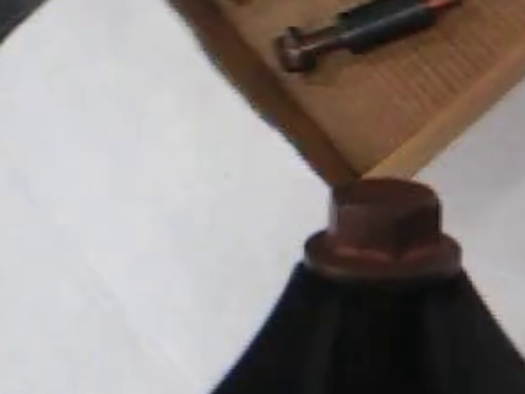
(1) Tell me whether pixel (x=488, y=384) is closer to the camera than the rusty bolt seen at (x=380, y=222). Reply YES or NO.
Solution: YES
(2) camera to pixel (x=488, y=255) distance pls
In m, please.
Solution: 0.323 meters
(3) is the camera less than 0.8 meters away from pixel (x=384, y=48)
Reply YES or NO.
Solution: YES
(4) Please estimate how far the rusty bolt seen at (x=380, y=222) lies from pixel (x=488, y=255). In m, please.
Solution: 0.229 meters
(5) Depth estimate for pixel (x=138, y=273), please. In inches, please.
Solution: 14.5 inches
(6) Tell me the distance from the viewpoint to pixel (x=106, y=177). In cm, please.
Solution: 37.7 centimeters
